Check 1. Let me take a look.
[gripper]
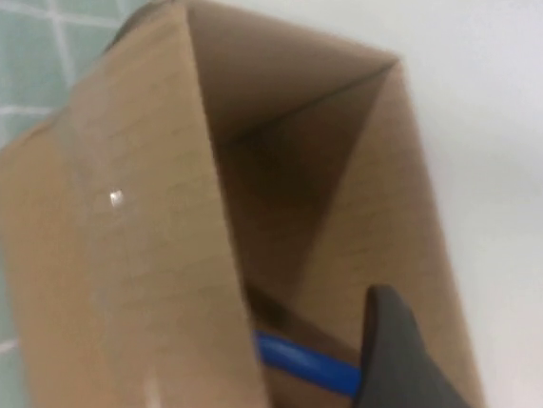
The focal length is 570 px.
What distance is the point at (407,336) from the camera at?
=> 0.093 meters
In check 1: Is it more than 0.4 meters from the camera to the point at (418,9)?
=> Nope
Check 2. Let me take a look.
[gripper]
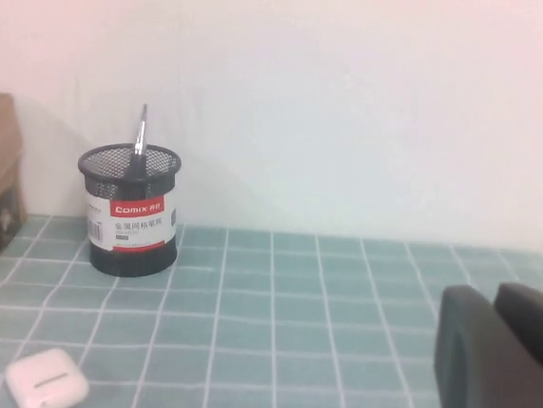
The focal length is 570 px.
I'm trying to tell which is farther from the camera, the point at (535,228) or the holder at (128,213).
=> The point at (535,228)
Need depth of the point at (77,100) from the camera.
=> 0.573 meters
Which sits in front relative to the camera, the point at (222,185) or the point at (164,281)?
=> The point at (164,281)
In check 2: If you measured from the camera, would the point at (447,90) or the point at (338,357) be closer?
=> The point at (338,357)
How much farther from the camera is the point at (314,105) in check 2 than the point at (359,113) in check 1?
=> 0.308 meters
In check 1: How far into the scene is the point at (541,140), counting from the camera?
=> 0.223 meters
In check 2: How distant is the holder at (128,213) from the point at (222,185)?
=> 0.127 meters
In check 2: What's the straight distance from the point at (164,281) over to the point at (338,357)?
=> 0.172 meters
